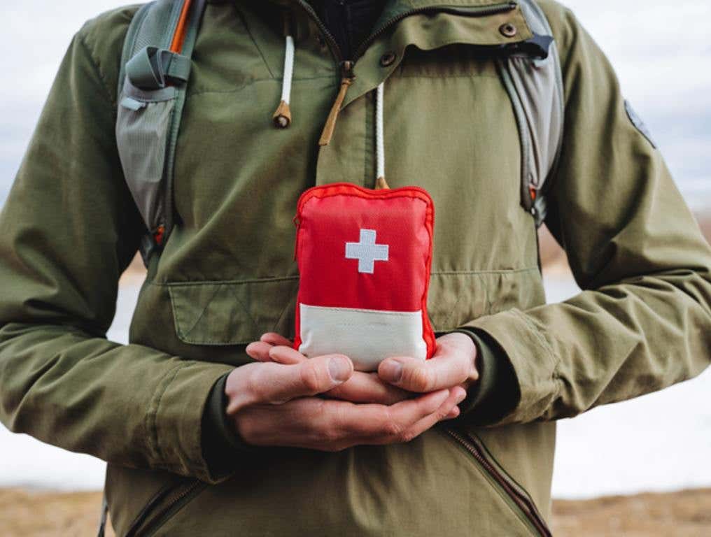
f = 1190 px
For the red pouch located at (x=363, y=273), the width is 3.7 inches.
Edge to edge, the white drawstring cord located at (x=380, y=137) spans 0.3 inches.
When sizing up the strap adjustment loop located at (x=157, y=68) and the red pouch located at (x=363, y=273), the larger one is the red pouch.
